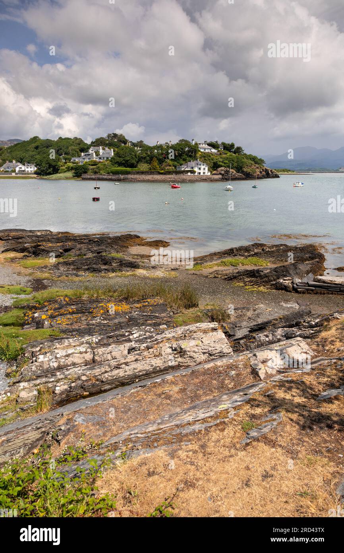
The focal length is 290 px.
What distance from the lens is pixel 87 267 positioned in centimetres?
2481

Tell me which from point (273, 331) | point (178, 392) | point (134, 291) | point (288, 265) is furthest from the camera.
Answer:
point (288, 265)

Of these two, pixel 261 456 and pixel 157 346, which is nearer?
pixel 261 456

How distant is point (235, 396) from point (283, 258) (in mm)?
22979

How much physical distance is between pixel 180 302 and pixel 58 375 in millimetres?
8404

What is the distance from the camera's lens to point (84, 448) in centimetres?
604

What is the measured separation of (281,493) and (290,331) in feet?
27.1

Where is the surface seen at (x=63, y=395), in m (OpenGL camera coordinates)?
(-3.22, -3.51, -8.56)

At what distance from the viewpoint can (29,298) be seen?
53.3 feet

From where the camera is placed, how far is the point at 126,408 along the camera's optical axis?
7.55 m

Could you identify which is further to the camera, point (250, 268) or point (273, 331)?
point (250, 268)

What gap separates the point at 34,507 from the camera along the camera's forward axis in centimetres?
427

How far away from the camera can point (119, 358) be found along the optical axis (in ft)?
31.6

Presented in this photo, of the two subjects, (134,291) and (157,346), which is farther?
(134,291)

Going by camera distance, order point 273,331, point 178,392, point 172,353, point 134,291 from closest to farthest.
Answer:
point 178,392
point 172,353
point 273,331
point 134,291

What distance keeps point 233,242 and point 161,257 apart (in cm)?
1164

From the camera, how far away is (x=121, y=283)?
21.2 m

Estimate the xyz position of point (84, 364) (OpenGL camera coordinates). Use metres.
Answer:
(-2.89, -2.89, -9.55)

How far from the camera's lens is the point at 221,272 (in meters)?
24.5

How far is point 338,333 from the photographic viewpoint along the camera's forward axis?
36.1 feet

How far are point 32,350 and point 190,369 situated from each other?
214 inches

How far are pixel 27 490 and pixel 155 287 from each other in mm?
13868

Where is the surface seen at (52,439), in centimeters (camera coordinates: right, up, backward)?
(-267, -364, -645)
